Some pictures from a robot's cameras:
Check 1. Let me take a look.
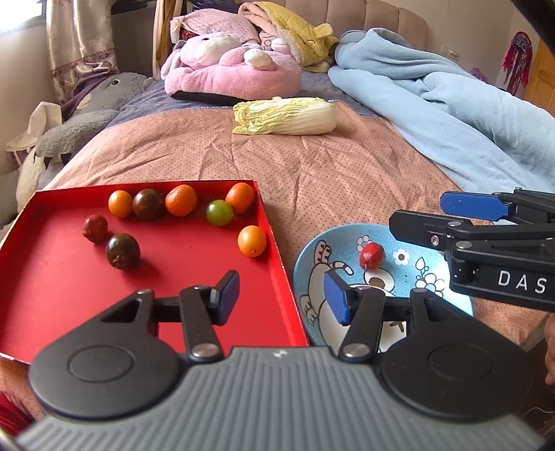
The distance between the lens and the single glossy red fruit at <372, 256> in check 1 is 27 cm.
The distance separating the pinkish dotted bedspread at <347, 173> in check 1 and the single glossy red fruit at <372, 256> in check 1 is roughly 18 cm.
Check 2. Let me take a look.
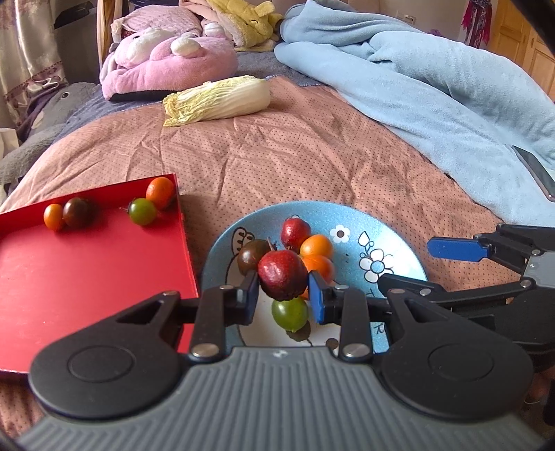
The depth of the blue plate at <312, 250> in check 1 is 27 cm.
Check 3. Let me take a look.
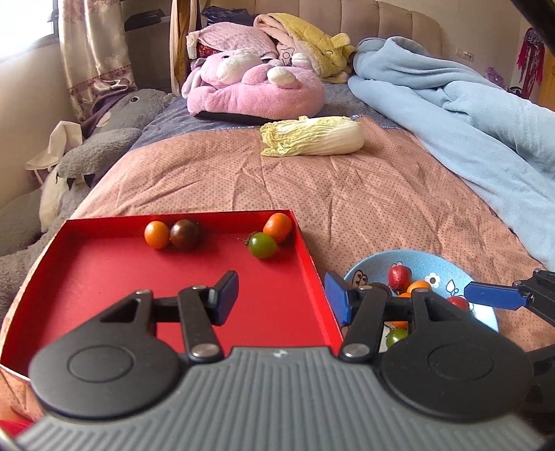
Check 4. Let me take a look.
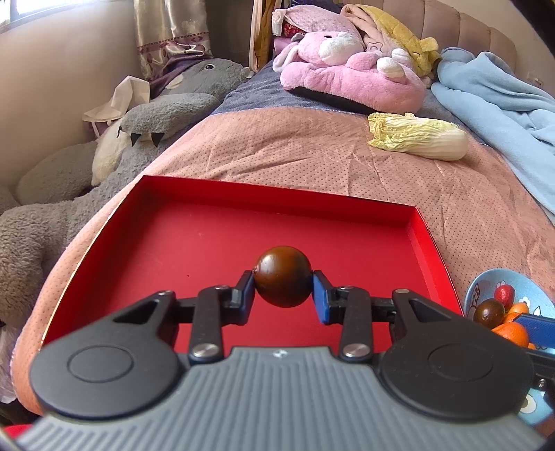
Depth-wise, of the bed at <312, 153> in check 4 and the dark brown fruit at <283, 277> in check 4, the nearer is the dark brown fruit.
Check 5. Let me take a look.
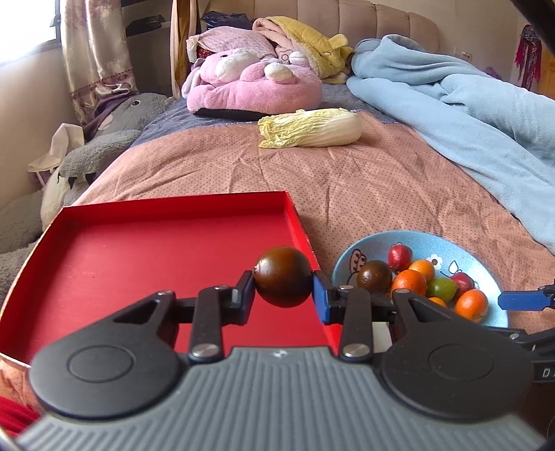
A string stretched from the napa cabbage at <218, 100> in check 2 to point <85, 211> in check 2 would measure 30 cm.
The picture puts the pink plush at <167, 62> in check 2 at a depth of 47 cm.
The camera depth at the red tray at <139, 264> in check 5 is 26 cm.
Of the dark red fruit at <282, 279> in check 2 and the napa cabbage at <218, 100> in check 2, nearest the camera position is the dark red fruit.
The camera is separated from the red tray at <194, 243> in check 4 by 25 cm.
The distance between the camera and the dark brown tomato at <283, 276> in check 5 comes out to 14 cm.
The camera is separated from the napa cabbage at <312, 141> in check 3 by 48 cm.
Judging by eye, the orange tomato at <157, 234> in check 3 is 29 cm from the camera.
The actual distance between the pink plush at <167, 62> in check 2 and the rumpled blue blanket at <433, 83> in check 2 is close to 60 cm.
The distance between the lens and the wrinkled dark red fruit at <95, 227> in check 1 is 23 cm.
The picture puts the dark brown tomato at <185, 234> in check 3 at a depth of 29 cm.
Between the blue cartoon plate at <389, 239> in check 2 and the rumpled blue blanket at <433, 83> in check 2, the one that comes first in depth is the blue cartoon plate.
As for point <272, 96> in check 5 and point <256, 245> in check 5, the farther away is point <272, 96> in check 5.
